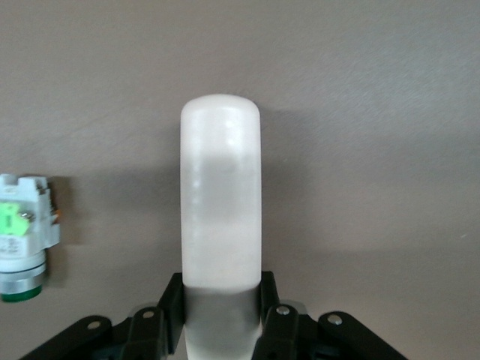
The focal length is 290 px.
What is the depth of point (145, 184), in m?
0.193
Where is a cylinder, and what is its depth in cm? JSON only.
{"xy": [220, 165], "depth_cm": 13.3}
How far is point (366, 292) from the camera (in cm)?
19.0
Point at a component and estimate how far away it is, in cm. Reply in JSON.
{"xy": [28, 213], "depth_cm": 18.2}
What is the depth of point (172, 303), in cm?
12.7
